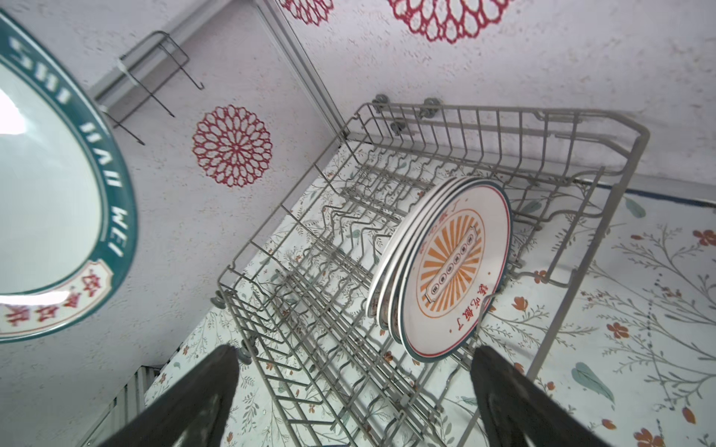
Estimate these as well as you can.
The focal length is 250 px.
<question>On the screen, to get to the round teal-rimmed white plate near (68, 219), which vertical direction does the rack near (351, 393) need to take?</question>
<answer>up</answer>
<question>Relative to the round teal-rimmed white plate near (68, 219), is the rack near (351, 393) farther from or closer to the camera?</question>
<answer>farther</answer>
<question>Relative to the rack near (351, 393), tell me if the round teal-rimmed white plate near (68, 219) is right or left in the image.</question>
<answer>left</answer>
